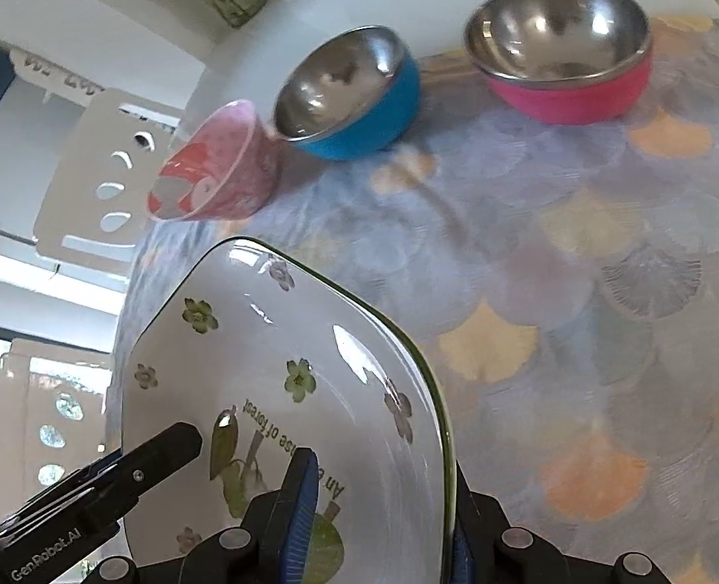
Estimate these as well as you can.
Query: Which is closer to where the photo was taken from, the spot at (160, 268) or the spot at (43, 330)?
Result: The spot at (160, 268).
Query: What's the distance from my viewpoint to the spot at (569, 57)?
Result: Around 207 mm.
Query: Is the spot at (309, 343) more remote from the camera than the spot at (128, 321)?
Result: No.
